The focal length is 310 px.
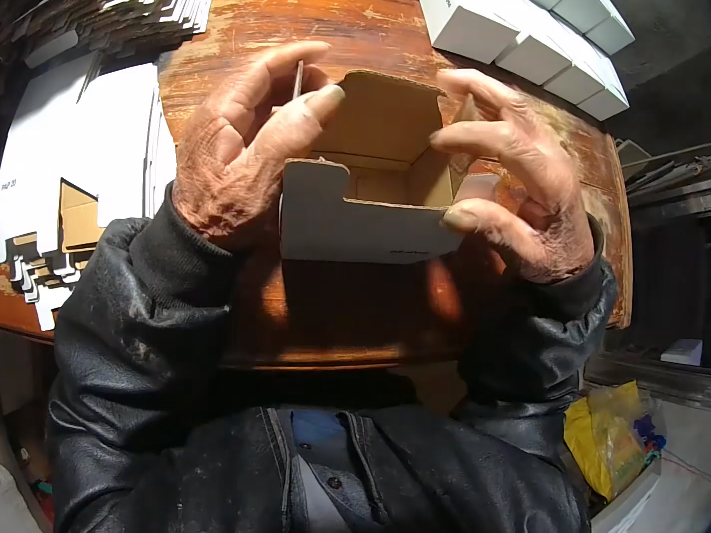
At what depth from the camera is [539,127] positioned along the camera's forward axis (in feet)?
0.466

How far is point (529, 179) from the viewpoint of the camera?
133mm

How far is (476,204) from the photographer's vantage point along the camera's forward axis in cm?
13.9

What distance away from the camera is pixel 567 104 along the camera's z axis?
373 millimetres

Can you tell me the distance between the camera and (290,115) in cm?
11.6

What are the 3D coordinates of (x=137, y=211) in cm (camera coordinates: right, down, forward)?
(-16.1, -4.1, 18.3)

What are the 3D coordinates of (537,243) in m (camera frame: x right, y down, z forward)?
(0.103, -0.012, 0.150)

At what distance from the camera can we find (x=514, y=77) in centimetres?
34.1

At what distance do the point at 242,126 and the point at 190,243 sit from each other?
0.204 feet

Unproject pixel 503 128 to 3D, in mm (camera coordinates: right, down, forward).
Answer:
(77, -68, 131)

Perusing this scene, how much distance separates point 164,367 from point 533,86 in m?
0.556

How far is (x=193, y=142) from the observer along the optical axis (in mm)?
118

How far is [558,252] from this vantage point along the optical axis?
14.8cm

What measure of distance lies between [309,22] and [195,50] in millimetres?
138

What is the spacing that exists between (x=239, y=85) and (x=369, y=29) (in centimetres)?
28.2

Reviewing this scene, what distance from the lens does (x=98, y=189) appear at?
7.07 inches

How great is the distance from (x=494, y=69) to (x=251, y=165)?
40.3 cm
